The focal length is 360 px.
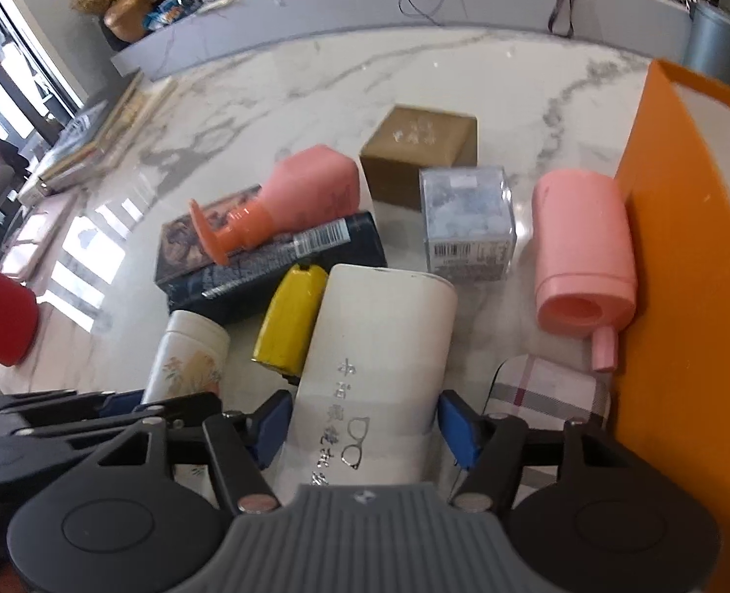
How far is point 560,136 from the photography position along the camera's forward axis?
0.793 feet

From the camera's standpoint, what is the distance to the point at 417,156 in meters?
0.194

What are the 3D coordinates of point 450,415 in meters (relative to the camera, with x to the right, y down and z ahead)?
(0.028, 0.039, 0.114)

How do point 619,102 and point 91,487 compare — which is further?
point 619,102

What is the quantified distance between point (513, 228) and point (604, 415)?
97 millimetres

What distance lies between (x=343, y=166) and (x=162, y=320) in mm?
165

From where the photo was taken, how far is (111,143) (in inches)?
15.25

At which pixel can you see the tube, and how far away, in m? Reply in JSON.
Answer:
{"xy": [189, 358], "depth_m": 0.166}

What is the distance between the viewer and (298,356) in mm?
142

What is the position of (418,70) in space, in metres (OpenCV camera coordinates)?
(0.054, -0.231, 0.321)

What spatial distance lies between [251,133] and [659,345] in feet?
1.177

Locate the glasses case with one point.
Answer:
(377,353)

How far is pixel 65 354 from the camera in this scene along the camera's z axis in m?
0.248

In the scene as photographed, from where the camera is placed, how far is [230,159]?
1.012ft

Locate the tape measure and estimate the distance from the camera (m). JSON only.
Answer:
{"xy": [290, 319], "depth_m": 0.145}

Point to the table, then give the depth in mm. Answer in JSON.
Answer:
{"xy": [421, 70], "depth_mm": 320}

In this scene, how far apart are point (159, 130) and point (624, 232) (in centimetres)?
50.4

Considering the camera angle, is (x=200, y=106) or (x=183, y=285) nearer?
(x=183, y=285)

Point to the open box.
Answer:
(686, 275)

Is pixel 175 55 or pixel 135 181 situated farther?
pixel 175 55

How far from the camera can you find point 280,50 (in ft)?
1.400

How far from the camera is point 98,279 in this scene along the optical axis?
28.0 centimetres
